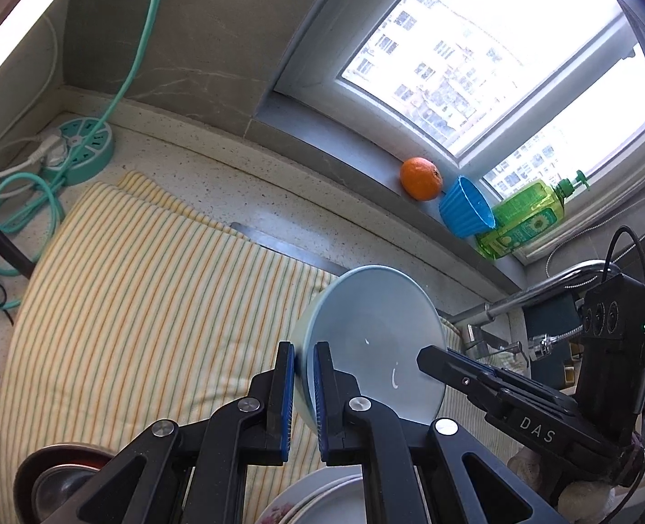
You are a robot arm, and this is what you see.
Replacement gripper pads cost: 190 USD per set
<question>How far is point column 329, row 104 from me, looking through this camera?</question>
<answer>41.6 centimeters.</answer>
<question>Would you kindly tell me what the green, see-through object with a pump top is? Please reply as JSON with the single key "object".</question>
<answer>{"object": "pump bottle"}</answer>
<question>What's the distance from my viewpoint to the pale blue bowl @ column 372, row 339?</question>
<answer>16.7 centimeters.</answer>
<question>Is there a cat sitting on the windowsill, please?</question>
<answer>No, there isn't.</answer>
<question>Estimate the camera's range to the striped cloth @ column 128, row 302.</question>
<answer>20.8 centimeters.</answer>
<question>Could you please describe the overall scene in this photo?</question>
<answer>A black robotic gripper is holding or reaching for a pale bowl above a surface covered with a striped cloth. Other dishes sit near the bottom of the view, and a second black robotic arm comes in from the right. A window with a few items on its sill looks out towards tall buildings.</answer>
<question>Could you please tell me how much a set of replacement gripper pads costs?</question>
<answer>A set of replacement gripper pads costs 190 USD.</answer>
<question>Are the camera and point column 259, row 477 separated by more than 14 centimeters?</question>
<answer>Yep.</answer>
